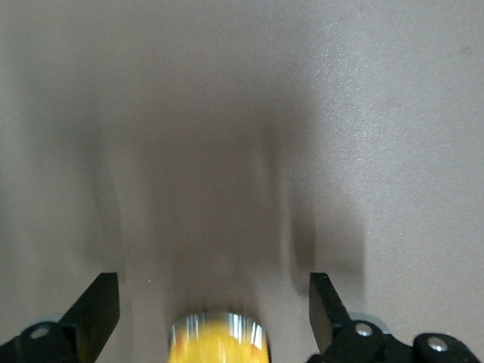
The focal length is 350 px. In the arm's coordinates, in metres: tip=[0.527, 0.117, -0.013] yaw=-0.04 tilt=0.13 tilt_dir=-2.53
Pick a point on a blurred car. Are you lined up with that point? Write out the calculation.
Blurred car: at (217, 338)
Going straight down, the gripper lands at: (214, 282)
Offset right in the picture ≈ 0.005 m
Offset up in the picture ≈ -0.017 m
Picture right, in the arm's axes = (cos(yaw), sin(yaw)) = (cos(-0.04), sin(-0.04)) = (0.999, -0.040)
Picture up, in the arm's axes = (-sin(yaw), cos(yaw)) = (0.040, 0.999)
Move = offset right · picture right + offset up · picture up = 0.005 · (0.999, -0.040) + (-0.017) · (0.040, 0.999) = (0.004, -0.017) m
New position = tip + move = (0.527, 0.117) + (0.004, -0.017) = (0.531, 0.100) m
Length of the move = √(0.004² + (-0.017)²) = 0.017 m
Lined up (within 0.02 m)? 0.017 < 0.02, so yes
